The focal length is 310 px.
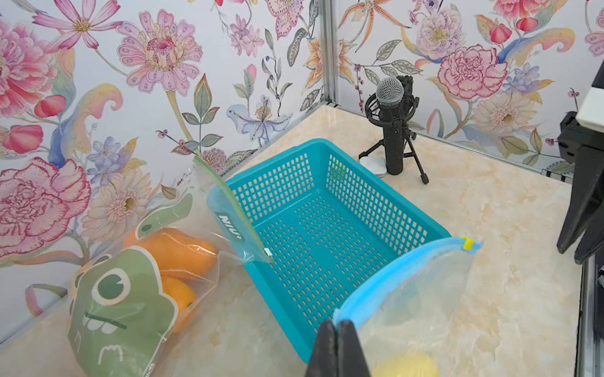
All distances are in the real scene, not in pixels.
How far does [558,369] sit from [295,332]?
361 mm

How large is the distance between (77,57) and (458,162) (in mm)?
747

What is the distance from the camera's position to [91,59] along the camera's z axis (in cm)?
50.2

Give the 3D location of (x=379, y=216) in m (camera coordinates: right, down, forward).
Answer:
(0.142, 0.047, 0.552)

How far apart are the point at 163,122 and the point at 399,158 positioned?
0.483m

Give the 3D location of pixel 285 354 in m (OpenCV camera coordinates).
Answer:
(-0.019, 0.219, 0.463)

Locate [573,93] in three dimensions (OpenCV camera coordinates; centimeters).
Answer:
(58.7, -19.1, 59.2)

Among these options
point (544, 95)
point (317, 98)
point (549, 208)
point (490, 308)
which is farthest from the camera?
point (317, 98)

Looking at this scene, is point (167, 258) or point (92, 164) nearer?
point (167, 258)

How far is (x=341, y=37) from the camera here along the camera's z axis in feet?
2.928

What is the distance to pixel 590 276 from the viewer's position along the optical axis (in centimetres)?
47.2

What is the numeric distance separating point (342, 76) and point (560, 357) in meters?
0.829

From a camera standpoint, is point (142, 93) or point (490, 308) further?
point (142, 93)

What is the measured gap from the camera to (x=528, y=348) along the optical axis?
42.0 centimetres

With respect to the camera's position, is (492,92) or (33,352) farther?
(492,92)

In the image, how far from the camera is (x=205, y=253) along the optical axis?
1.575 feet

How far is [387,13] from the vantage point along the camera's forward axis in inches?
29.99

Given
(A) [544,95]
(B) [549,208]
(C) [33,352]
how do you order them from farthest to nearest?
(A) [544,95], (B) [549,208], (C) [33,352]

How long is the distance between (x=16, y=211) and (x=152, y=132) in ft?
0.709

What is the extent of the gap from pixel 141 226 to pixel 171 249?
0.326 feet

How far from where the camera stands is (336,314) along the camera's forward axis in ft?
0.325

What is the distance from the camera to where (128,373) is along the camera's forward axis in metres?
0.401

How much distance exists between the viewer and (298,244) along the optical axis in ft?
1.920
